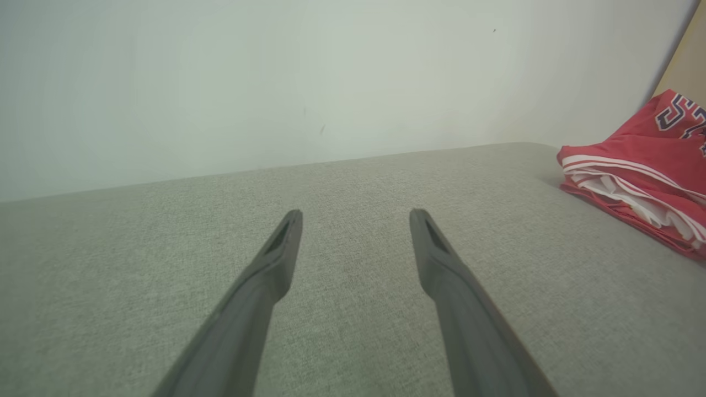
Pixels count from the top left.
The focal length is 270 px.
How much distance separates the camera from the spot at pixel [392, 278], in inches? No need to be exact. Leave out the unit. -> 7
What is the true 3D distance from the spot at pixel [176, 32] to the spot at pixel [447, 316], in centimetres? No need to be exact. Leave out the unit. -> 48
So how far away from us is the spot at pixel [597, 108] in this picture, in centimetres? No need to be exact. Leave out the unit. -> 86
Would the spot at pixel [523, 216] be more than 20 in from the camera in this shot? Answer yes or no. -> No.
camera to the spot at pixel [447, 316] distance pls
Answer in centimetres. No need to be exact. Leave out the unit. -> 7
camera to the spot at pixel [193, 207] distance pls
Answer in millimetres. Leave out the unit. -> 235
